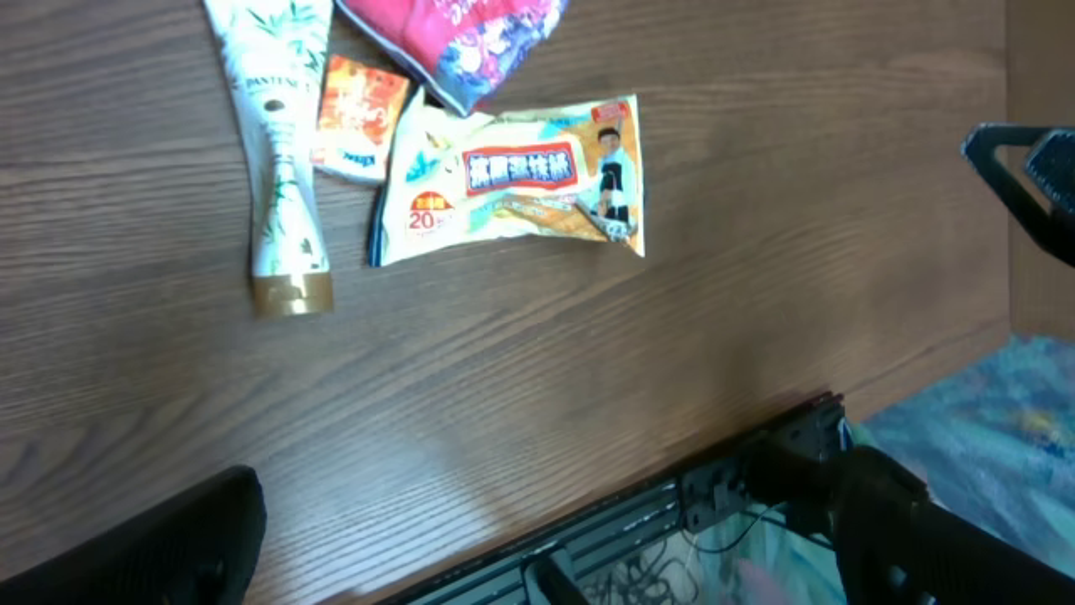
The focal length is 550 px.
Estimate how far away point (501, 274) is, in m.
0.455
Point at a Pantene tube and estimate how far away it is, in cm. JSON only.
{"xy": [271, 31], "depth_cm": 33.9}
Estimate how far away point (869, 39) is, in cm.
61.9
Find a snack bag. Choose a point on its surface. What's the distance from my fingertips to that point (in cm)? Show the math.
Where the fingertips would meet: at (534, 497), depth ≈ 9.5 cm
Snack bag: at (516, 173), depth ≈ 40.4 cm
Ahead = object depth - fingertip depth = 40.4 - 9.5 = 30.9 cm
Right of the fingertips ≈ -1.6 cm
Down from the fingertips ≈ -13.0 cm
Distance = √(ahead² + right² + down²) = √(30.9² + (-1.6)² + (-13.0)²) = 33.6 cm
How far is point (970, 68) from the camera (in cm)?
70.9
